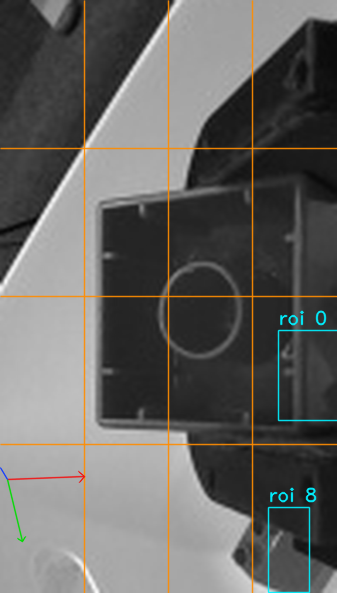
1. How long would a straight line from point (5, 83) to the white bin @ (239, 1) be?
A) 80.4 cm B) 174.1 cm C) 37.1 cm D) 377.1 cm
B
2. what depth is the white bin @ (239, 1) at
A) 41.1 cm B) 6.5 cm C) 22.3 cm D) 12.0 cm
C
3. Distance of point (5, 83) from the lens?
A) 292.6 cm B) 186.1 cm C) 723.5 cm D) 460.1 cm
B
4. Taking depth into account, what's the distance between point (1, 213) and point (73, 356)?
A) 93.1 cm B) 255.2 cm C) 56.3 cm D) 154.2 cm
D
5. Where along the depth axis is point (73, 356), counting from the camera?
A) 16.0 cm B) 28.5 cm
B
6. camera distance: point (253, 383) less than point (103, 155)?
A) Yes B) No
A
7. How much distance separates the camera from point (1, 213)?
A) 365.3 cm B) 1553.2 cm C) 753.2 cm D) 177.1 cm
D
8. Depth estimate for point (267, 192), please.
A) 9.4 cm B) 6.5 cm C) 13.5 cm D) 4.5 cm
A
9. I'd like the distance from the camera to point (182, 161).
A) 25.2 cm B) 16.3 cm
A
